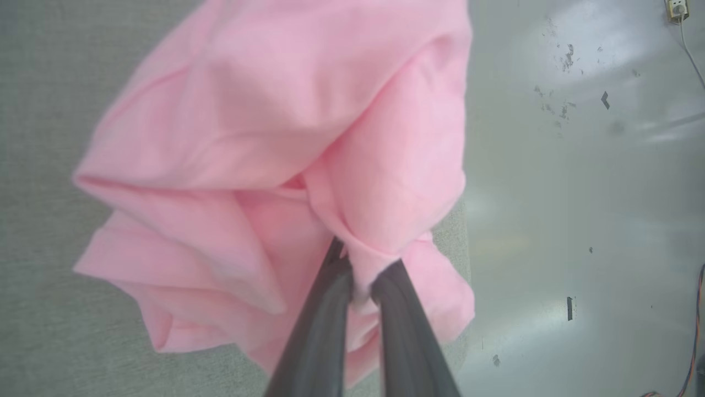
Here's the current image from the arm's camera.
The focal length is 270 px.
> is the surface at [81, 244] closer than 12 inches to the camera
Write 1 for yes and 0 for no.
1
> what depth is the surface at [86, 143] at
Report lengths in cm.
13.2 centimetres
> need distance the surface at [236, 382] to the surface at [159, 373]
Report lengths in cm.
4.1 centimetres
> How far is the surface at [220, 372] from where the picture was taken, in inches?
6.0 inches
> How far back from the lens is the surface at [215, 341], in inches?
4.7 inches
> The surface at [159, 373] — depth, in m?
0.141 metres
